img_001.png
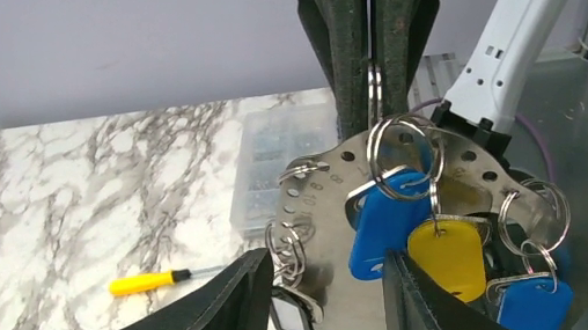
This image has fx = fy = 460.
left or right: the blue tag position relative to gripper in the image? Right.
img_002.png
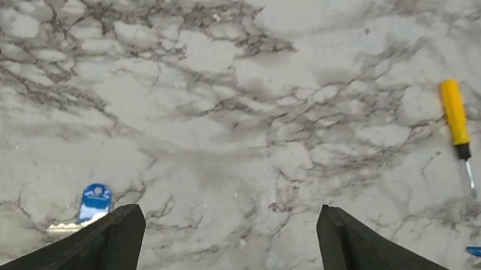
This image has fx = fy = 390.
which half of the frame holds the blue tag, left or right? Left.
